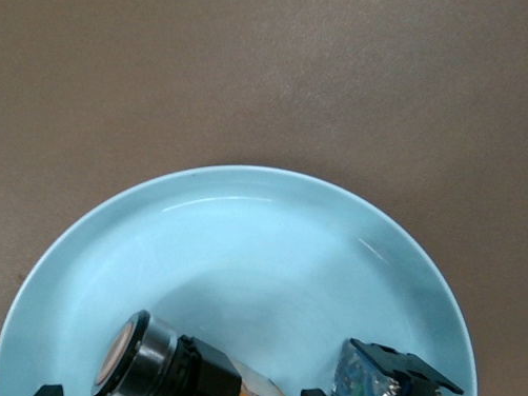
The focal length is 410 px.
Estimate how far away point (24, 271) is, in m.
0.171
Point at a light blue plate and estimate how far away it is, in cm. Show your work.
Position in the image: (269, 264)
Edge pixels: (4, 326), (465, 326)
Apparent size = 465 - 4 = 461 px
Physical size: about 17.2 cm
Distance = focal length * physical size / apparent size = 410 * 17.2 / 461 = 15.3 cm
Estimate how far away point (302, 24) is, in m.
0.161
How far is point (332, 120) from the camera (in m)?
0.164
